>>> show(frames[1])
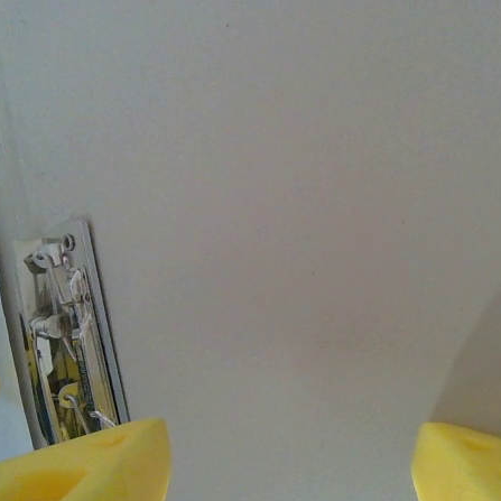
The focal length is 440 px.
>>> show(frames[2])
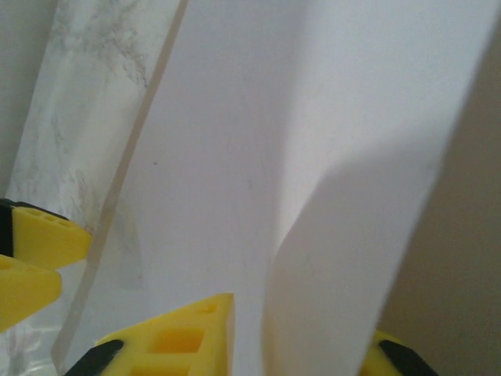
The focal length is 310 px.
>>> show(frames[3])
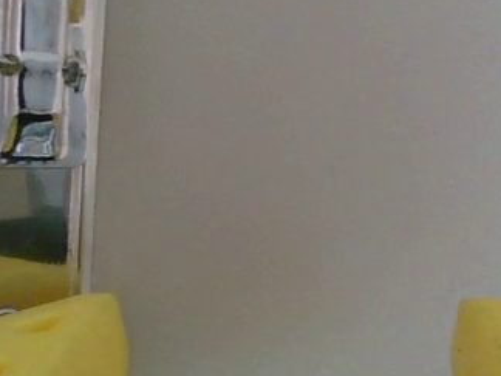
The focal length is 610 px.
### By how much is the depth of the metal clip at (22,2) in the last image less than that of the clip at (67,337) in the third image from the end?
0.072 m

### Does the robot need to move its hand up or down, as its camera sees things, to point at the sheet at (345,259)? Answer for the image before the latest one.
up

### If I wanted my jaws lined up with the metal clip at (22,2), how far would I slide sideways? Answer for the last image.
left by 0.038 m

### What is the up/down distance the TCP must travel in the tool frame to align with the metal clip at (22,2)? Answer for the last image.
up by 0.048 m

